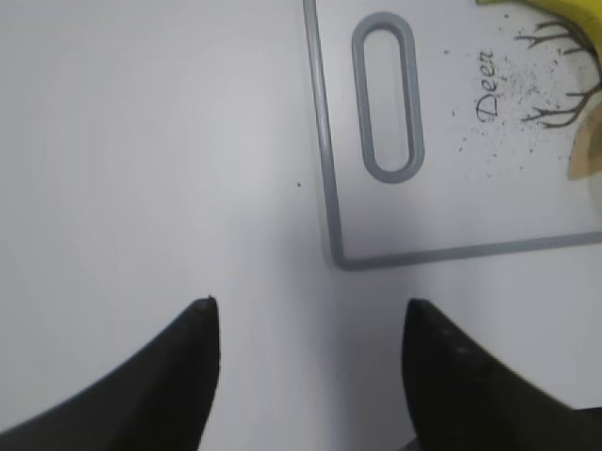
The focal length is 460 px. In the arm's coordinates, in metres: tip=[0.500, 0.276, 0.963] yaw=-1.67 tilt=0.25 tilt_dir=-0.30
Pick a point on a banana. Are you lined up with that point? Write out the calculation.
Banana: pixel (584, 13)
Where the gripper would land: (293, 226)
Gap right in the picture ≈ 0.173 m
Gap up in the picture ≈ 0.135 m
Picture right, in the arm's axes = (cos(yaw), sin(yaw)) = (cos(-1.67), sin(-1.67)) = (-0.099, -0.995)
Picture up, in the arm's axes = (-sin(yaw), cos(yaw)) = (0.995, -0.099)
Move = gap right · picture right + gap up · picture up = 0.173 · (-0.099, -0.995) + 0.135 · (0.995, -0.099) = (0.117, -0.185) m
Target = tip + move = (0.500, 0.276) + (0.117, -0.185) = (0.617, 0.091) m
Distance to move = √(0.117² + (-0.185)²) = 0.219 m
Lined up (within 0.02 m)? 0.219 ≥ 0.02, so no
